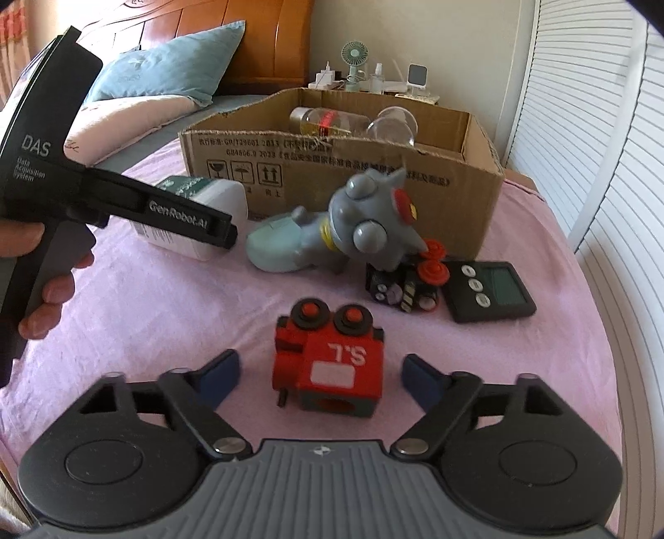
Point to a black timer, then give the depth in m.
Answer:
(490, 294), 0.188 m

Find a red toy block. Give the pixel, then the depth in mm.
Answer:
[332,365], 125 mm

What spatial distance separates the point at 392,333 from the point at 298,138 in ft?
0.464

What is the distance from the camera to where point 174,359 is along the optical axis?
15.8cm

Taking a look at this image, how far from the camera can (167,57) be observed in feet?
2.631

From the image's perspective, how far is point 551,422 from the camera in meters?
0.056

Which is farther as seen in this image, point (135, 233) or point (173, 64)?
point (173, 64)

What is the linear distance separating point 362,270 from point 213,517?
0.187 metres

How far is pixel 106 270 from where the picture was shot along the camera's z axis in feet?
0.690

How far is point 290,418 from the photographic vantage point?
13.9 cm

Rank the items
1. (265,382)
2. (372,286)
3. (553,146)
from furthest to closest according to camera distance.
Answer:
1. (553,146)
2. (372,286)
3. (265,382)

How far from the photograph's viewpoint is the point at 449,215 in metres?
0.195

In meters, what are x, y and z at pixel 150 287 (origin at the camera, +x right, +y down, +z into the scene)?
(-0.123, 0.002, 0.198)

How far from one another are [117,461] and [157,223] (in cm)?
11.0

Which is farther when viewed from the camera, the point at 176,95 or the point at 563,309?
the point at 176,95

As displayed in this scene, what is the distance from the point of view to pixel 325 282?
0.668 ft

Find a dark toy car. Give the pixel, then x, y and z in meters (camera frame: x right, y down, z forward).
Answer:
(403, 286), at (0.047, 0.001, 0.176)

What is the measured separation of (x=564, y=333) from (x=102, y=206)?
0.285 metres

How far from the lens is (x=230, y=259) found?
0.715 ft

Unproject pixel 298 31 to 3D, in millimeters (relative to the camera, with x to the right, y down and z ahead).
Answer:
(-84, -911, 833)
